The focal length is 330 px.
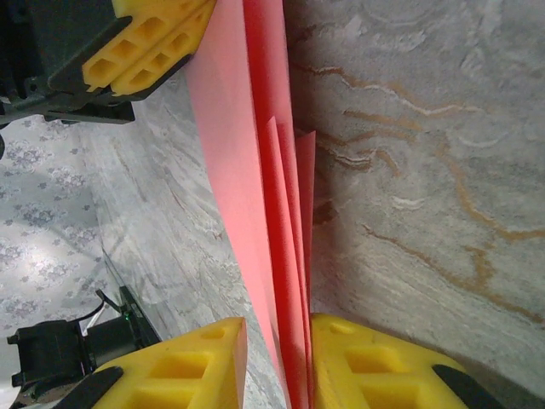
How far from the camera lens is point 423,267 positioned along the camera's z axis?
0.262 ft

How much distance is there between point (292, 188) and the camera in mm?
86

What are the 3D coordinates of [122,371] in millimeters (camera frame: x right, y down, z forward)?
(-29, 32, 63)

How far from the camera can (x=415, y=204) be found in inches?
3.09

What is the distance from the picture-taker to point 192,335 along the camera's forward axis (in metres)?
0.079

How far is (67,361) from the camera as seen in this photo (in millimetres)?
384

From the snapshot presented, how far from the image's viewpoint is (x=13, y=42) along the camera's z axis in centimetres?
11.9

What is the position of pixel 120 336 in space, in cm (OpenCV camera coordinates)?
(-20.1, 17.3, 43.3)

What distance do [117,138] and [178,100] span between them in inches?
7.63

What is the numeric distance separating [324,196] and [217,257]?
0.100 metres

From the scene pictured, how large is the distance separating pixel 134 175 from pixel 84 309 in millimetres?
546

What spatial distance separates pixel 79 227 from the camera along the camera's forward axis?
67.6cm

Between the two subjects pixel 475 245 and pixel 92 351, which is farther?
pixel 92 351

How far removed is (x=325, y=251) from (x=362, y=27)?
65 millimetres

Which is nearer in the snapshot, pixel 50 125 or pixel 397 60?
pixel 397 60

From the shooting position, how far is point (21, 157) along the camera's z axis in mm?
600

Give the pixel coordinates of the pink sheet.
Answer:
[255,170]

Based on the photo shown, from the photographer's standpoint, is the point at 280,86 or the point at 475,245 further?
the point at 280,86
